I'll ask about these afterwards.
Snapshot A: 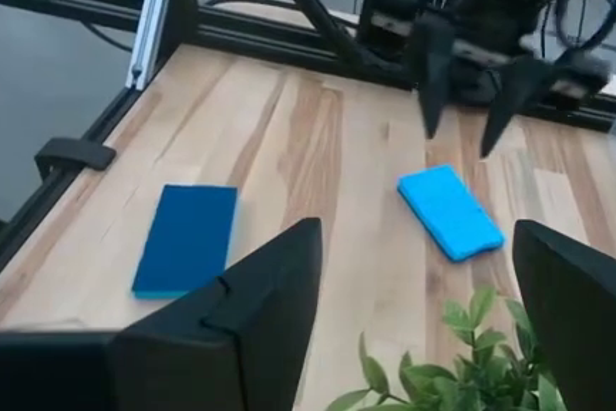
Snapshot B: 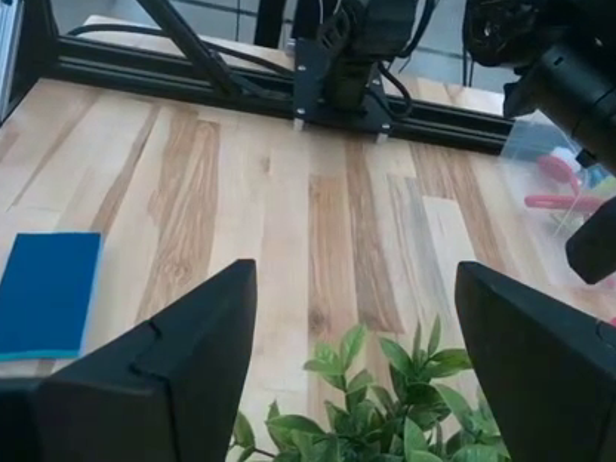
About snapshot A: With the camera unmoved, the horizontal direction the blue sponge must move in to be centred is left.
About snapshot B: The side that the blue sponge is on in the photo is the left.
